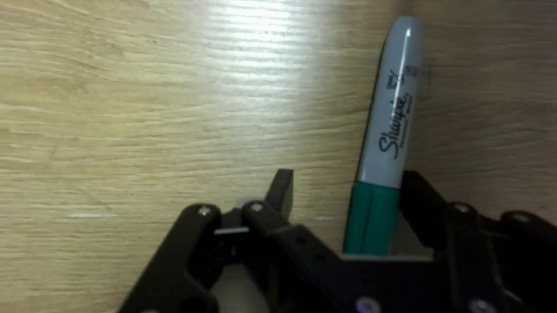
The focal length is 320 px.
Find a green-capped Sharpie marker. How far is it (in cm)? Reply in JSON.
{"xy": [385, 137], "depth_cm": 16.8}
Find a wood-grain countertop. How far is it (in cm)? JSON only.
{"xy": [130, 117], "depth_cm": 17.1}
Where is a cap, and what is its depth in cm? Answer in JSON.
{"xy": [374, 218], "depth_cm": 16.8}
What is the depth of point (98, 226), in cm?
17.1
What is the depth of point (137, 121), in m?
0.171
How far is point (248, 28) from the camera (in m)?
0.175
